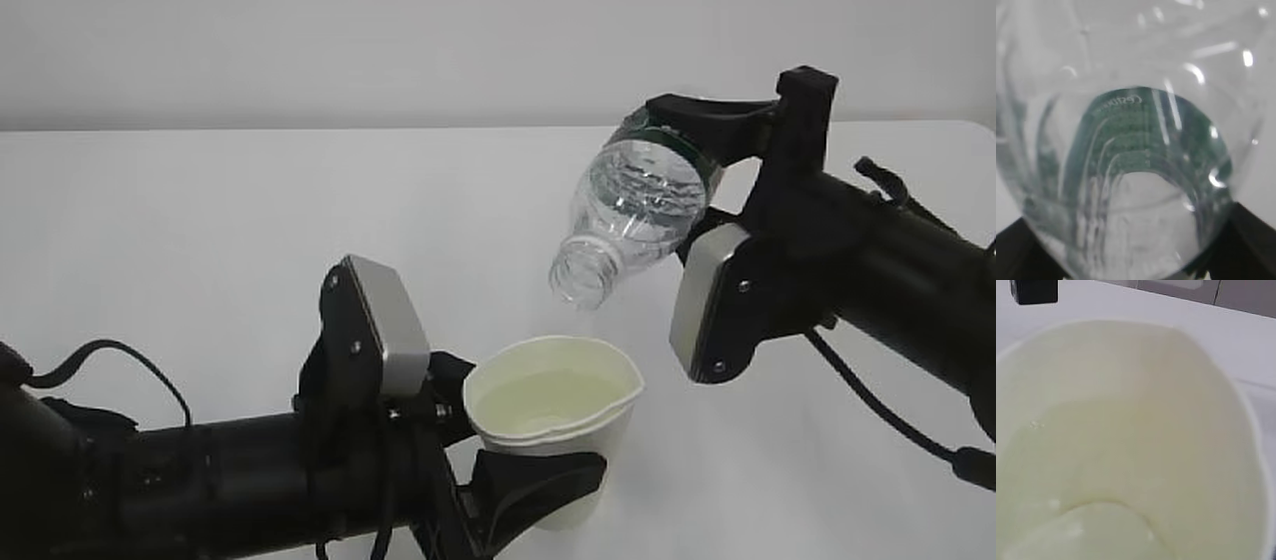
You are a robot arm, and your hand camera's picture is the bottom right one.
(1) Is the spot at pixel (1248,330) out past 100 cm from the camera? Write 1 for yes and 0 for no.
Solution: 0
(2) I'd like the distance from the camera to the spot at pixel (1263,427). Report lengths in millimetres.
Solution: 376 mm from the camera.
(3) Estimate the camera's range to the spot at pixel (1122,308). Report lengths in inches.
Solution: About 21.3 in.
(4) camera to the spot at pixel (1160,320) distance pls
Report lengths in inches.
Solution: Its depth is about 20.6 in.
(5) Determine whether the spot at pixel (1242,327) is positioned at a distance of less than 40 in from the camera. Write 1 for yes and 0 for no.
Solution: 1
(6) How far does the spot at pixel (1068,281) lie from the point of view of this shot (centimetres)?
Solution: About 58.9 cm.
